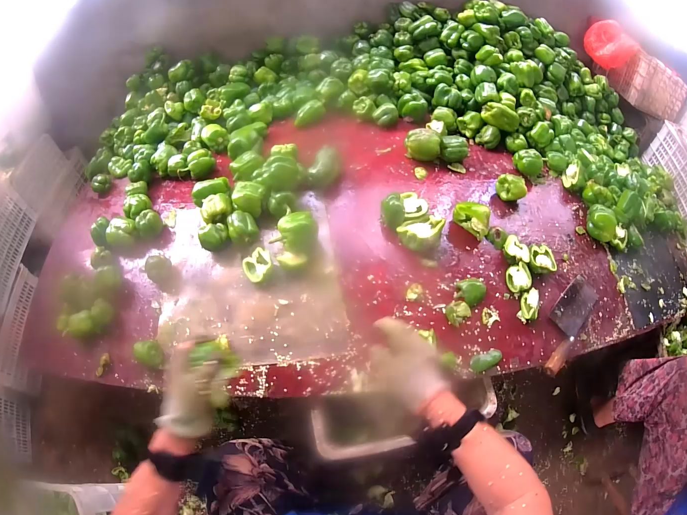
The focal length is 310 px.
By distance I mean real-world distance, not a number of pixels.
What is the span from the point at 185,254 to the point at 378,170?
1.702 ft

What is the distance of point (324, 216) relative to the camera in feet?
2.280

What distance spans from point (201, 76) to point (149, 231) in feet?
2.261

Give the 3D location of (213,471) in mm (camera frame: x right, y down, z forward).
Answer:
(-164, 268, 293)

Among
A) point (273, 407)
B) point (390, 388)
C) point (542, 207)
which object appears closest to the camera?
point (390, 388)

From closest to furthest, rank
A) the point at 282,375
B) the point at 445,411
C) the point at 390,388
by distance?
the point at 445,411
the point at 390,388
the point at 282,375

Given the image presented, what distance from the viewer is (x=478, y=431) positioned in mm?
290

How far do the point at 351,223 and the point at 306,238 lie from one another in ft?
0.417

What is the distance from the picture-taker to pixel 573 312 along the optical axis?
0.528 m

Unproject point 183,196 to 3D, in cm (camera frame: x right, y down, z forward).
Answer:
(-44.4, -17.7, 76.8)

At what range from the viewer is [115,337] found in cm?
56.1

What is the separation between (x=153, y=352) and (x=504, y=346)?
2.263 ft

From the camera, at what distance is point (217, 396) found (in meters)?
0.340

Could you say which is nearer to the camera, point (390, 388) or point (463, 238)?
point (390, 388)

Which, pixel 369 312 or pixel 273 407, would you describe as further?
pixel 273 407

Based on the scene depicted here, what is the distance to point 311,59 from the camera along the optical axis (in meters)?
0.934

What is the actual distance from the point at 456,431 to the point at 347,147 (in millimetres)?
739

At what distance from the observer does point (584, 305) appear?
532mm

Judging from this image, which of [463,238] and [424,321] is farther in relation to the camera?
[463,238]

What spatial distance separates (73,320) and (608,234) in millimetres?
1418

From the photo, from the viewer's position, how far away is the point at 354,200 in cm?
71.8

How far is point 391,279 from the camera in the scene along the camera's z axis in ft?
1.984

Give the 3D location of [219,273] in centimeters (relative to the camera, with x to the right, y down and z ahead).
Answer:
(-26.8, 3.2, 62.8)
